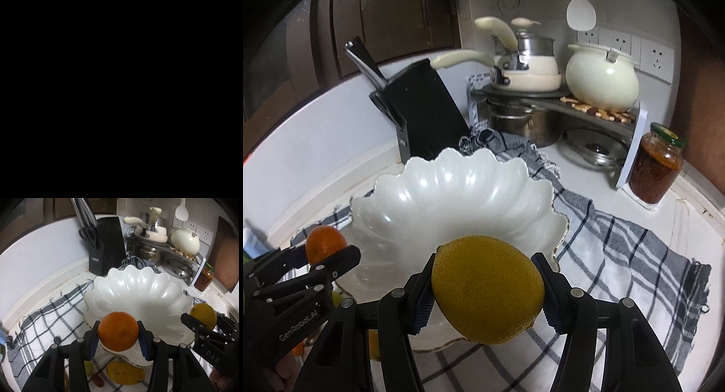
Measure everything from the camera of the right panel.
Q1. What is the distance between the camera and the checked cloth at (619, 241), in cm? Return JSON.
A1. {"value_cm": 21.4}

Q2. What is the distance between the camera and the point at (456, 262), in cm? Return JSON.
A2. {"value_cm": 8.2}

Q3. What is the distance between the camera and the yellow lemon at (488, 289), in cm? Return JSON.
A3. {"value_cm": 7.1}

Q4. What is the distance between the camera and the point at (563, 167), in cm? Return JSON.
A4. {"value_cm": 36.3}

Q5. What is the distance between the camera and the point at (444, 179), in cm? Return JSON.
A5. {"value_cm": 30.3}

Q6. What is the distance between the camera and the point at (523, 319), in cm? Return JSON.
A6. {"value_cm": 6.9}

